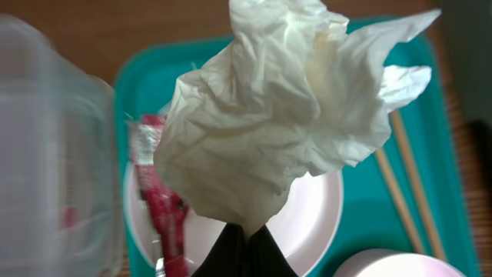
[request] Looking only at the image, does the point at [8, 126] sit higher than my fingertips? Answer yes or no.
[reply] yes
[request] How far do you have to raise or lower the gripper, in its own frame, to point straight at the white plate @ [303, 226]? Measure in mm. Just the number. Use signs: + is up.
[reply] -99
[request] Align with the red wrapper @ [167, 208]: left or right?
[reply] left
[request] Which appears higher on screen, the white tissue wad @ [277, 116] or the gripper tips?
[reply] the white tissue wad @ [277, 116]
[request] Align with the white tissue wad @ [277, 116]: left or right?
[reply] right
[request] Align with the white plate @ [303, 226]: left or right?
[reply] right
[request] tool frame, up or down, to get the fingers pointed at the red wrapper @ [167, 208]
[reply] down
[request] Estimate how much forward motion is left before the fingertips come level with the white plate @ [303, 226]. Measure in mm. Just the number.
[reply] 99
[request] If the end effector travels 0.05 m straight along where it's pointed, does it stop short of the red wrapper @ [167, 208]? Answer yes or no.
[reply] yes
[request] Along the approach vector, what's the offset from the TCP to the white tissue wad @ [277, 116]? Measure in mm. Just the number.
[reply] 29
